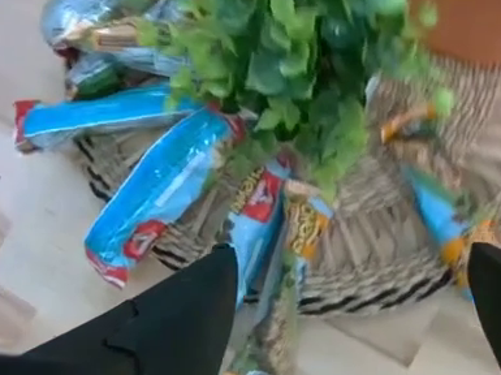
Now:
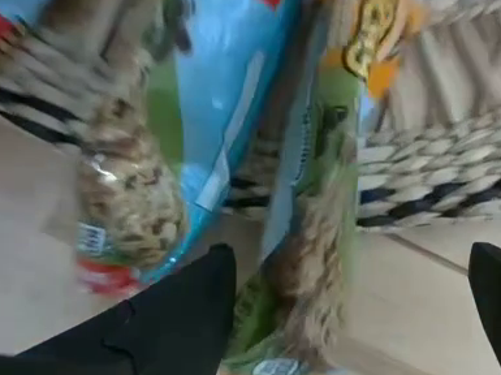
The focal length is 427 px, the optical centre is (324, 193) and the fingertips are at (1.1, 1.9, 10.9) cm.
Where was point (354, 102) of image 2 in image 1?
[294, 264]
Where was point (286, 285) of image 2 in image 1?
[262, 336]
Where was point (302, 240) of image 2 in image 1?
[271, 317]
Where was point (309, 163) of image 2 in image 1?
[276, 286]
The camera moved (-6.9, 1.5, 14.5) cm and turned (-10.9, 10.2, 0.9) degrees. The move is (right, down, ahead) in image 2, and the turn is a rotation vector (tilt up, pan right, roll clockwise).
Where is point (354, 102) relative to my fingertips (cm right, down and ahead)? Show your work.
Same point in image 1: (294, 264)
Lens distortion: small
Without the rotation = (294, 264) rotated by (10.9, -10.2, -0.9) degrees = (217, 184)
Shift in x = 217 - 354 = -137 px
Pixels from centre = 217 - 324 = -107 px
Depth = (focal length * move right - pixels from centre * move ahead) / shift = (427 * (-6.9) - (-107) * 14.5) / (-137) = (-2946.3 - (-1551.5)) / (-137) = -1394.8 / (-137) = 10.2 cm
Right of the camera = (x - centre x) * depth / focal length = (354 - 324) * 10.2 / 427 = 0.7 cm
Down from the camera = (y - centre y) * depth / focal length = (102 - 193) * 10.2 / 427 = -2.2 cm
Offset = (right, down, depth) - fingertips = (0.7, -2.2, 10.2) - (1.1, 1.9, 10.9) = (-0.4, -4.1, -0.7) cm
Between the fingers? no
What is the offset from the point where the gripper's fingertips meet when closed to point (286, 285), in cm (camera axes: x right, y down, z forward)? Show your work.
Same point in image 1: (262, 336)
Lens distortion: small
Without the rotation = (262, 336) rotated by (10.9, -10.2, -0.9) degrees = (188, 255)
Shift in x = 188 - 286 = -98 px
Pixels from centre = 188 - 324 = -136 px
Depth = (focal length * move right - pixels from centre * move ahead) / shift = (427 * (-6.9) - (-136) * 14.5) / (-98) = (-2946.3 - (-1972)) / (-98) = -974.3 / (-98) = 9.9 cm
Right of the camera = (x - centre x) * depth / focal length = (286 - 324) * 9.9 / 427 = -0.9 cm
Down from the camera = (y - centre y) * depth / focal length = (285 - 193) * 9.9 / 427 = 2.1 cm
Offset = (right, down, depth) - fingertips = (-0.9, 2.1, 9.9) - (1.1, 1.9, 10.9) = (-2.0, 0.2, -1.0) cm
Between the fingers? yes
